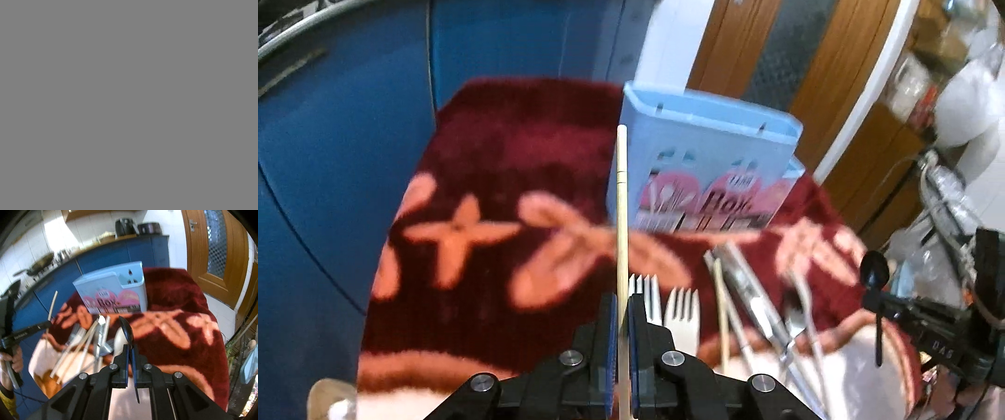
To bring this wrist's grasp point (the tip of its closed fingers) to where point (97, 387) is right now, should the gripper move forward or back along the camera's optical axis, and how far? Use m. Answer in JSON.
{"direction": "back", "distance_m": 0.075}

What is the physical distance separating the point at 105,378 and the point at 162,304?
9.88 inches

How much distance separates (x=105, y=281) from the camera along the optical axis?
0.20 meters

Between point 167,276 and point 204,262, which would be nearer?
point 167,276

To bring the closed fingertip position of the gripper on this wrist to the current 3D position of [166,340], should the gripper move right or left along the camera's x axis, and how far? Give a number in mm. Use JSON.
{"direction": "right", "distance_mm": 69}

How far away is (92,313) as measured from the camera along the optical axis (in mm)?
290

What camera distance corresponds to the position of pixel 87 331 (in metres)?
0.24

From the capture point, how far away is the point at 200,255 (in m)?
0.78

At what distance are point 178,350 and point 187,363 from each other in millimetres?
29

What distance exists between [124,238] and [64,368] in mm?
946

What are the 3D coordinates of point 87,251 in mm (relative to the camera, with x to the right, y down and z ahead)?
(-304, -516, 540)

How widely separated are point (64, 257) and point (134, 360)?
3.772 ft

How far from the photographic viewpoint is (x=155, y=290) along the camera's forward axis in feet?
0.97

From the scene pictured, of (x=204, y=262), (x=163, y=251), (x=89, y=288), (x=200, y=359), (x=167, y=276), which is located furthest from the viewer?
(x=163, y=251)

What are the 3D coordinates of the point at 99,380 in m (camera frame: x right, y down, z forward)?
(-0.022, 0.042, 0.061)

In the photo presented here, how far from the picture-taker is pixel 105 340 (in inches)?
8.04

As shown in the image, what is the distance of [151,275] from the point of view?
385mm

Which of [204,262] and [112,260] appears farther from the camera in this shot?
[204,262]

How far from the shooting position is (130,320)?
234 mm

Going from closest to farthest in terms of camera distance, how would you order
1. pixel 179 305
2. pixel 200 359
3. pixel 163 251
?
pixel 200 359 < pixel 179 305 < pixel 163 251

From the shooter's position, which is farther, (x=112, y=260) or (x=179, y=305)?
(x=112, y=260)

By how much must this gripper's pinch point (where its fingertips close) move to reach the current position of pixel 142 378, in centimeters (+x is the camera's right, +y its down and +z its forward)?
(0.9, 0.8, -6.0)

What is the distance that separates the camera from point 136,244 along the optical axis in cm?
75.2

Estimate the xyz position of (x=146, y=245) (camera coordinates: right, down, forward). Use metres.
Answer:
(0.186, -0.827, 0.830)

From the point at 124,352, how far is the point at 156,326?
0.12 m

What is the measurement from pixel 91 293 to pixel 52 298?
55.5cm

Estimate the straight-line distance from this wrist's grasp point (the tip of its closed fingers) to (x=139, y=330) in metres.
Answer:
0.08
